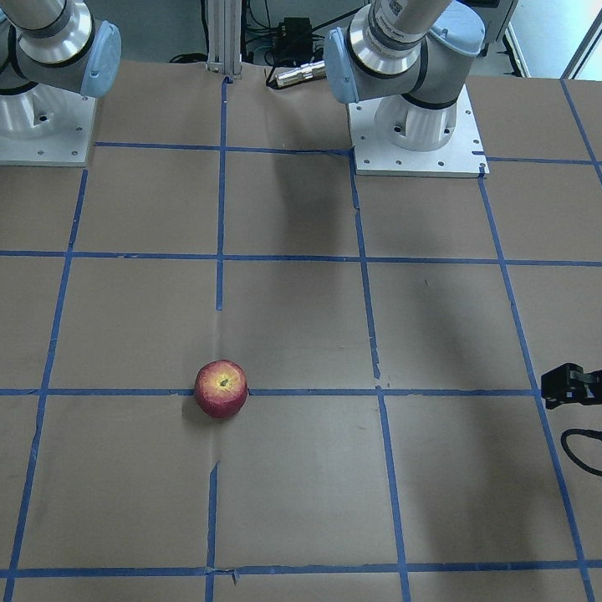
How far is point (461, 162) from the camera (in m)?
1.09
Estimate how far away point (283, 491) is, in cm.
78.8
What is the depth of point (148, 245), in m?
0.98
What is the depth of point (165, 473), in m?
0.79
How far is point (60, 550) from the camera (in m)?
0.74
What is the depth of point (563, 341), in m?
0.92
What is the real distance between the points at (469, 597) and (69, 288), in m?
0.72
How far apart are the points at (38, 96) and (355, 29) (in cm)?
55.7
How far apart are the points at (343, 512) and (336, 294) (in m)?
0.34
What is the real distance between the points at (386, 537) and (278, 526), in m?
0.14
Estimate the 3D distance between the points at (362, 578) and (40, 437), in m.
0.47
